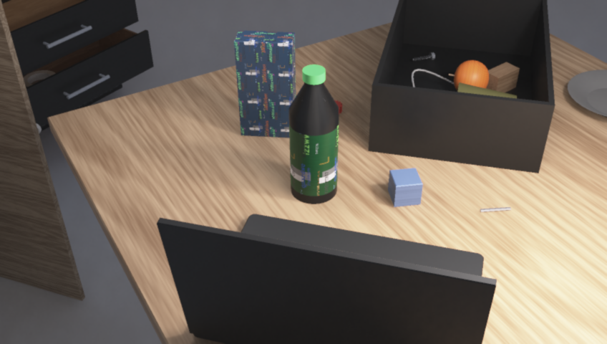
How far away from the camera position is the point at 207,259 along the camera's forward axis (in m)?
0.706

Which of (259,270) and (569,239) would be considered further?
(569,239)

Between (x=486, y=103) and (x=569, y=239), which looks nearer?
(x=569, y=239)

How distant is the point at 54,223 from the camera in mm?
1682

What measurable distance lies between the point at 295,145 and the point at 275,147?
0.164m

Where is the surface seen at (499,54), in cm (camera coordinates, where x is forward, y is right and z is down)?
(136.6, 37.6, -22.5)

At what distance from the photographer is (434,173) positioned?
3.535 ft

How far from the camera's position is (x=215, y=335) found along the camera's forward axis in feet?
2.668

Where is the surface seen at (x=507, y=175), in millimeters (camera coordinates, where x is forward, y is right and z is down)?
(1072, 308, 5)

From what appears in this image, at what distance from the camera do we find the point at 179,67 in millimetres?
2820

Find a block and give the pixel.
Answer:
[405,187]

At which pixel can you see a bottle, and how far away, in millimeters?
(313, 140), 954 millimeters

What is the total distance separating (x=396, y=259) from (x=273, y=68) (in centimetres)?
35.6

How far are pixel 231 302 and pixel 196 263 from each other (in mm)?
66

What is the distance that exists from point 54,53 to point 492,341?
1745 millimetres

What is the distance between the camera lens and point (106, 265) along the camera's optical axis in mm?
1943

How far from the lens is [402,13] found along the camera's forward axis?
1305 millimetres

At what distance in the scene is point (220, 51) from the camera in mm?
2922

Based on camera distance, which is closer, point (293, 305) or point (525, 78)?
point (293, 305)
